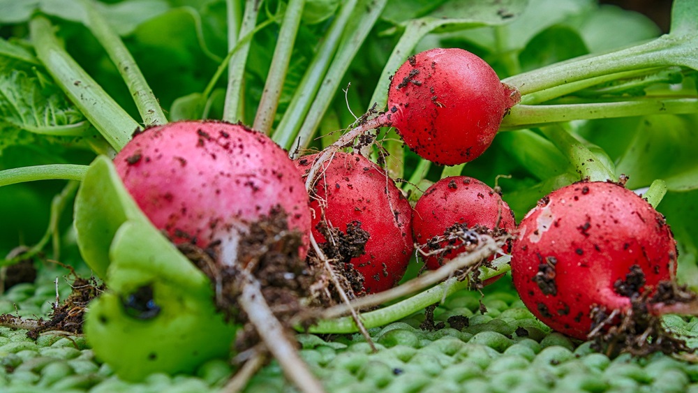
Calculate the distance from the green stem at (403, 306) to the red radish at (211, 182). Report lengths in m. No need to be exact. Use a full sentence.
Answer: In the real scene, the green stem at (403, 306) and the red radish at (211, 182) are separated by 0.04 m, point to point.
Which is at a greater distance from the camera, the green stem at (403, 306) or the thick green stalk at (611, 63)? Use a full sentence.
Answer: Of the pair the green stem at (403, 306) and the thick green stalk at (611, 63), the one farther out is the thick green stalk.
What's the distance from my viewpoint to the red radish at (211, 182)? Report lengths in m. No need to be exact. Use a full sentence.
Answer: Along the camera's viewing axis, the red radish at (211, 182) is 0.16 m out.
